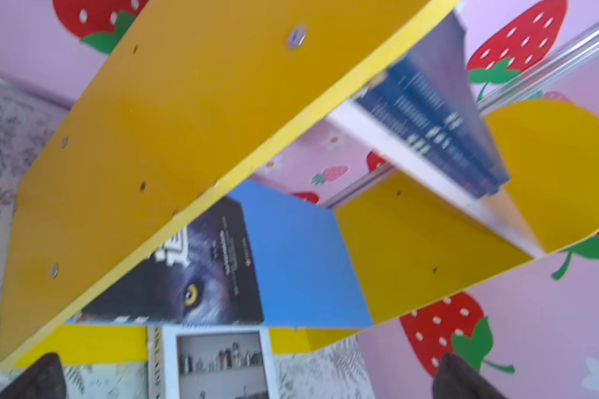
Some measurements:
Tell me if the fingertips are on the left or right side of the black wolf-eye book as seen in the image. Answer: Right
So if the arm pushes the gripper 0.3 m forward, do the fingertips end up past the black wolf-eye book or not? True or false? Answer: True
